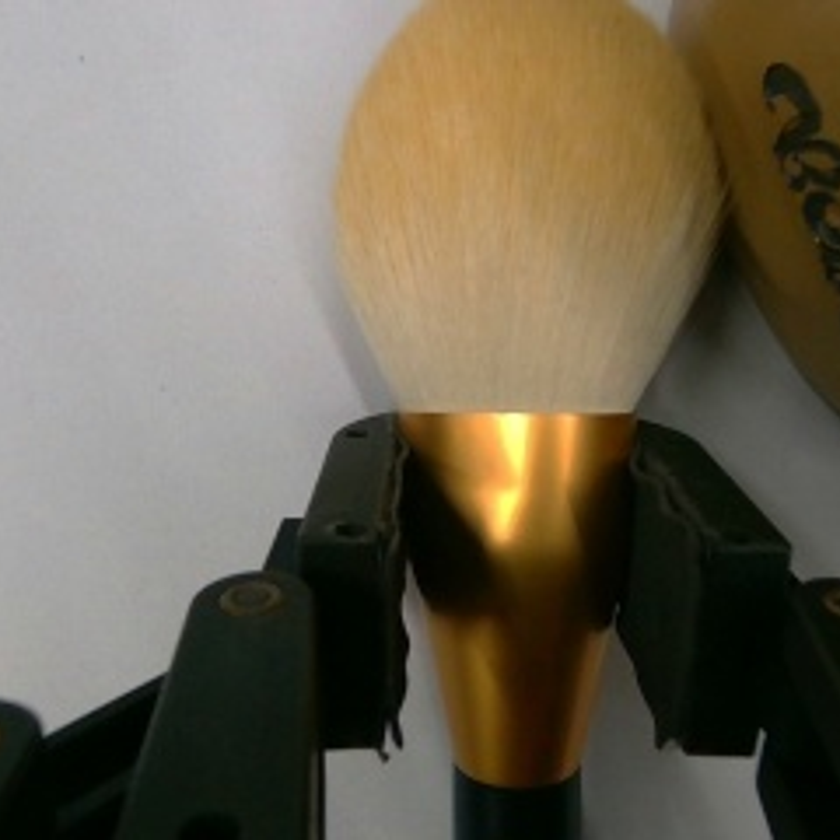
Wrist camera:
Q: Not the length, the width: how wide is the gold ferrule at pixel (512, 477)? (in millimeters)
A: Approximately 20 mm.
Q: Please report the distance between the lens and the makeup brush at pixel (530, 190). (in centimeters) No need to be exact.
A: About 7 cm.
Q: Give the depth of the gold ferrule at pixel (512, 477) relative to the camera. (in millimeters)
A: Approximately 73 mm.
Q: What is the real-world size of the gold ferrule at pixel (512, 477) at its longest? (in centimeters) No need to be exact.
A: 4 cm or so.
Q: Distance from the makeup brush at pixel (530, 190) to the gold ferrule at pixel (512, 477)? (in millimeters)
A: It's about 27 mm.
